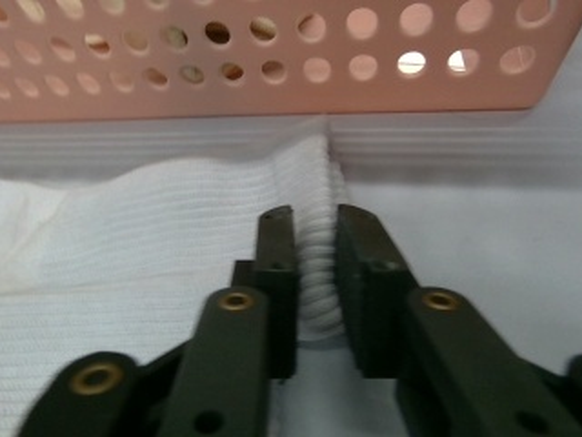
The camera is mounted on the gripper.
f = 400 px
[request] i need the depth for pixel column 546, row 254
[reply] About 0.108 metres.
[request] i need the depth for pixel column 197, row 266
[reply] About 0.105 metres.
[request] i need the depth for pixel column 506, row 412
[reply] About 0.047 metres.
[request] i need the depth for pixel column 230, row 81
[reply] About 0.141 metres.
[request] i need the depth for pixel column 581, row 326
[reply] About 0.097 metres.
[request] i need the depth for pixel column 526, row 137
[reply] About 0.130 metres.
